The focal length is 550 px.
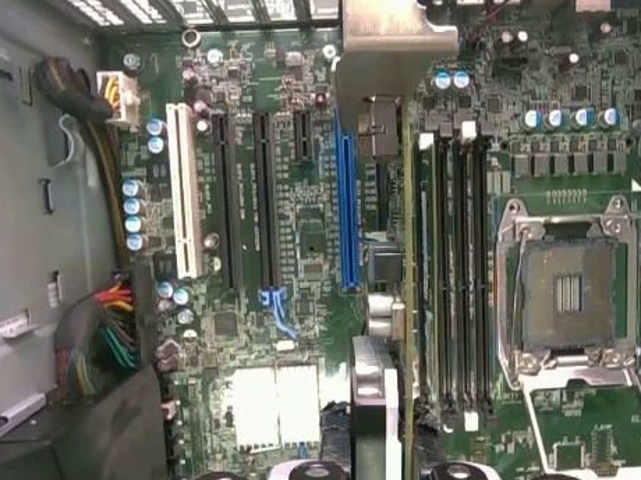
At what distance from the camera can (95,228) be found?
0.272m

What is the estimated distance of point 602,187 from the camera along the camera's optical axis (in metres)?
0.282

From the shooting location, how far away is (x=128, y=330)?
0.270 m

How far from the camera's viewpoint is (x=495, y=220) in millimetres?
284

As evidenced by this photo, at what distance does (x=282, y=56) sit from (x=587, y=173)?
169mm

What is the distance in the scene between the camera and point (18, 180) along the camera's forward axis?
0.213 m

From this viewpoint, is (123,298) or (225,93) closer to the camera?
(123,298)

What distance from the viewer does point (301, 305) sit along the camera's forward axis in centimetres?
28.9

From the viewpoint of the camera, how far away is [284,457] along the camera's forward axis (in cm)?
29.4

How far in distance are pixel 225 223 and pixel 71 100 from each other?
9.3 cm

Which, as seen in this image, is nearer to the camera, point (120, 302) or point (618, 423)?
point (120, 302)

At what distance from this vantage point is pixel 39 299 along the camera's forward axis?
0.222 meters

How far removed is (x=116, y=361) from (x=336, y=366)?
0.110 m

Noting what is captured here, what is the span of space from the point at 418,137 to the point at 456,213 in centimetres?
4.4

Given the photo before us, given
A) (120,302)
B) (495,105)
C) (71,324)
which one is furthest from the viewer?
(495,105)

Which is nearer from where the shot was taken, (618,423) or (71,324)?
(71,324)

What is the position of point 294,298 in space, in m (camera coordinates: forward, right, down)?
(0.291, -0.013, 0.031)

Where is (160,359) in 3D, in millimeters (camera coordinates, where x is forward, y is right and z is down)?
(285, -82, 62)

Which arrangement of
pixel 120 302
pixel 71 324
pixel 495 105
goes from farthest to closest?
pixel 495 105, pixel 120 302, pixel 71 324

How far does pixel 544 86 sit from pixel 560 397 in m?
0.167

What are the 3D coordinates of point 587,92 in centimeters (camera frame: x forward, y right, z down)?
(27.9, 13.9, -7.7)

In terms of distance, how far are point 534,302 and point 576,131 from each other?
92mm

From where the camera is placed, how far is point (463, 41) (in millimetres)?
277
